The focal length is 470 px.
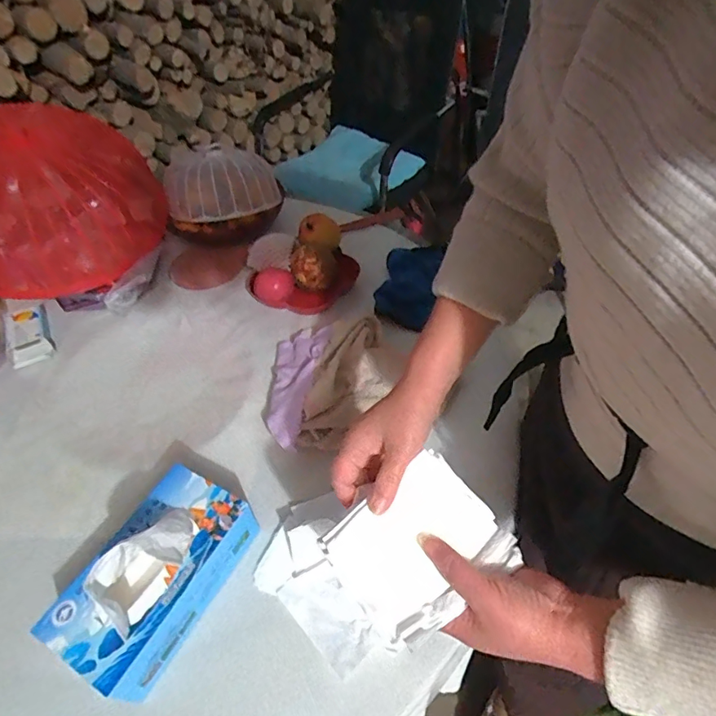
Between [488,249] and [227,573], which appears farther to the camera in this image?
[227,573]

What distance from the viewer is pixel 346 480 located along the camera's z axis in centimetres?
43.6

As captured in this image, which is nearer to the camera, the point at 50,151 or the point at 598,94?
the point at 598,94

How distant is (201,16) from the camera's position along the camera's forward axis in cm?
118.3

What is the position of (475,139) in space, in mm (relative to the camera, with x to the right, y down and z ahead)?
(344, -640, 1368)

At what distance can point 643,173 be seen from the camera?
0.216 metres

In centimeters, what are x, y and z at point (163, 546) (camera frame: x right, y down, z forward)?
(-19.2, 18.7, 46.2)

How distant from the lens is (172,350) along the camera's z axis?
2.688 feet

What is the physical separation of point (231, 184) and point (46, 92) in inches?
18.20

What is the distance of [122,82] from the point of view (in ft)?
3.664

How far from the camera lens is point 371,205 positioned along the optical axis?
1419mm

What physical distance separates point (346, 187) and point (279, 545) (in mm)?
1177

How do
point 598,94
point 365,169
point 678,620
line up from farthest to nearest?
point 365,169, point 678,620, point 598,94

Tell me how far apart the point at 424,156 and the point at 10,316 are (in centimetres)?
126.5

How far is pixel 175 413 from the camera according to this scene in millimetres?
725

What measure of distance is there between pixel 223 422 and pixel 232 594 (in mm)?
251

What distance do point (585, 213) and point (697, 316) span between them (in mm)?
79

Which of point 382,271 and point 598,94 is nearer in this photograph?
point 598,94

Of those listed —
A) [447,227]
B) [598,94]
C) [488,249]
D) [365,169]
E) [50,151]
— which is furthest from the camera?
[447,227]

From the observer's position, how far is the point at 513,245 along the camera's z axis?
41.4cm

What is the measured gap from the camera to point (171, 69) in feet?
3.938

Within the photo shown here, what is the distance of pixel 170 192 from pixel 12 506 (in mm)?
634

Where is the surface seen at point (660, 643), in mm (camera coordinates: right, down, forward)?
(189, 179, 293)
